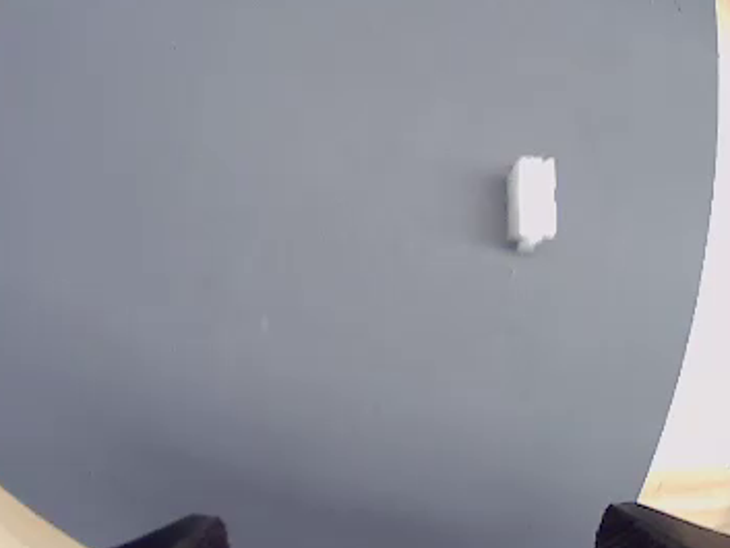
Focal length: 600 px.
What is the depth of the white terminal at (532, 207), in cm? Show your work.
Real size ≈ 3.2 cm
Edge pixels: (532, 156), (532, 251)
Size in the image = 251 - 156 = 95 px
Depth = focal length * real size / size in the image = 600 * 3.2 / 95 = 20.2 cm
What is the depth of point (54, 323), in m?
0.195
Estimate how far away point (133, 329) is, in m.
0.197
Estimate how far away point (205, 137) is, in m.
0.207
